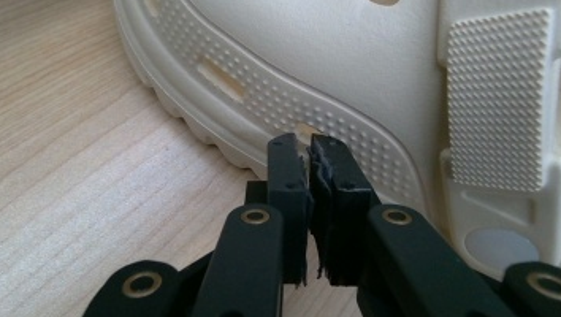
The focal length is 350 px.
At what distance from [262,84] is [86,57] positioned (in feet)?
0.258

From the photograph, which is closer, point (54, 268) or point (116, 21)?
point (54, 268)

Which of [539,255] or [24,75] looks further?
[24,75]

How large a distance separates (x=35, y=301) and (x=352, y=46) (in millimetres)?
121

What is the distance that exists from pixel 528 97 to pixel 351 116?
0.131ft

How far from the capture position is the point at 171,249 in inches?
4.67

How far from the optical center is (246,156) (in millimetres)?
121

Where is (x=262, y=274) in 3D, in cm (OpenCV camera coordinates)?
(-0.3, 1.9, 5.7)

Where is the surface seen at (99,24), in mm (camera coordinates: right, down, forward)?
(-74, -55, 137)

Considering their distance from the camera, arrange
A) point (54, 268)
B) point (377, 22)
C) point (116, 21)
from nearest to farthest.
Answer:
point (377, 22), point (54, 268), point (116, 21)

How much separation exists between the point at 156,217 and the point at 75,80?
0.062 meters

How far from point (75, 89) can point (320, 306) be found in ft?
0.401

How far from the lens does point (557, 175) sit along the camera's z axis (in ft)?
0.248

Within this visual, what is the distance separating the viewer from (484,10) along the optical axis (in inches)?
2.80

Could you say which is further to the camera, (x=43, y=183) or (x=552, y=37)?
(x=43, y=183)

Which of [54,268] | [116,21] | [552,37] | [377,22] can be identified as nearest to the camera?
[552,37]

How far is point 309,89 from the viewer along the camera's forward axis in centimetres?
9.7

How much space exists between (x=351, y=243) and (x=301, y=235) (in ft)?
0.040

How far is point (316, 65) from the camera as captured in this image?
0.094 metres

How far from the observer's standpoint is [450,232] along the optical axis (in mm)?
91

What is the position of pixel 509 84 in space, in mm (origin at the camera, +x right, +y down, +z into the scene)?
(47, -15, 71)

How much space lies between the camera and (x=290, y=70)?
0.316 feet

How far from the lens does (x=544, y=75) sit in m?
0.068
